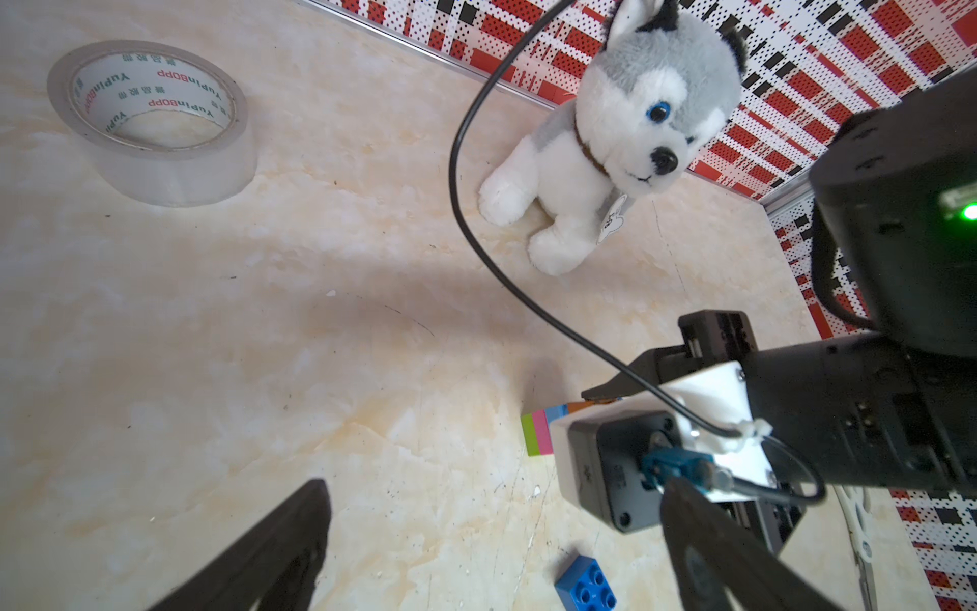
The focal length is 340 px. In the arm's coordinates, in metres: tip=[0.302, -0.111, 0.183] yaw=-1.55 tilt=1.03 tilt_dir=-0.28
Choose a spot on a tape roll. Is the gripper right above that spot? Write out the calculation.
Tape roll: pixel (113, 81)
Spot straight below the gripper: (383, 498)
Gap right in the image ≈ -0.217 m
Gap up in the image ≈ 0.232 m
Image right, in the arm's axes = (cos(yaw), sin(yaw)) = (cos(-1.55), sin(-1.55)) = (0.021, -1.000)
Image up, in the arm's axes = (-sin(yaw), cos(yaw)) = (1.000, 0.021)
Move = gap right * image right + gap up * image up = -0.217 * (0.021, -1.000) + 0.232 * (1.000, 0.021) = (0.227, 0.222) m
Goal = tip + move = (0.302, -0.111) + (0.227, 0.222) = (0.529, 0.111) m
Length of the move = sqrt(0.227^2 + 0.222^2) = 0.318 m
Lined up (within 0.02 m)? 0.318 >= 0.02, so no
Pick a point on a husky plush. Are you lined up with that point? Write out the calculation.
Husky plush: pixel (612, 147)
Spot straight below the gripper: (383, 498)
Gap right in the image ≈ 0.115 m
Gap up in the image ≈ 0.222 m
Image right, in the arm's axes = (cos(yaw), sin(yaw)) = (cos(-1.55), sin(-1.55)) = (0.021, -1.000)
Image up, in the arm's axes = (-sin(yaw), cos(yaw)) = (1.000, 0.021)
Move = gap right * image right + gap up * image up = 0.115 * (0.021, -1.000) + 0.222 * (1.000, 0.021) = (0.224, -0.110) m
Goal = tip + move = (0.302, -0.111) + (0.224, -0.110) = (0.526, -0.221) m
Length of the move = sqrt(0.224^2 + (-0.110)^2) = 0.250 m
Lined up (within 0.02 m)? 0.250 >= 0.02, so no
